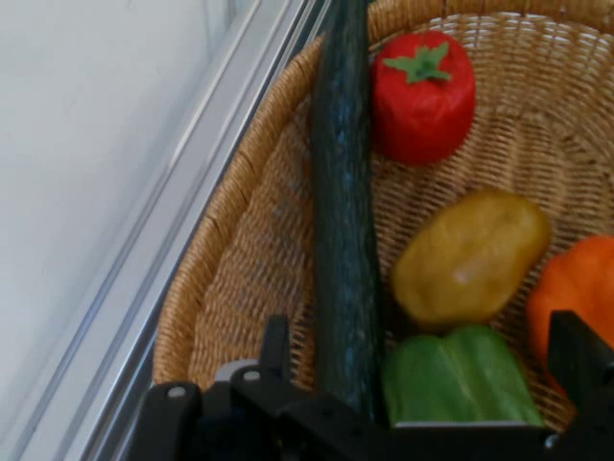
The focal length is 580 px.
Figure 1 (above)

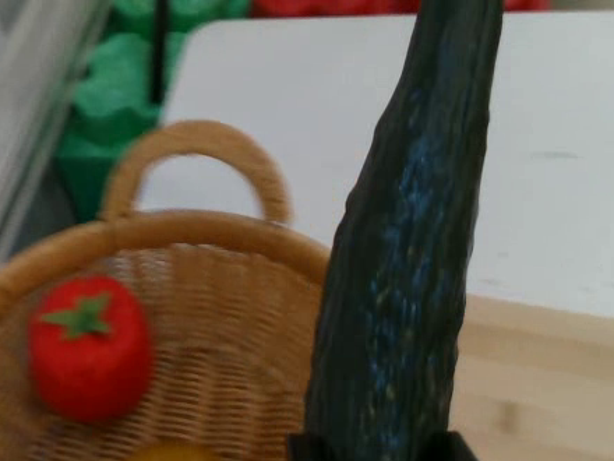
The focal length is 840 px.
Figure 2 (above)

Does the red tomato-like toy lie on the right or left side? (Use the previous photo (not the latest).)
Right.
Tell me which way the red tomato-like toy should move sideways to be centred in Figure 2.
Right.
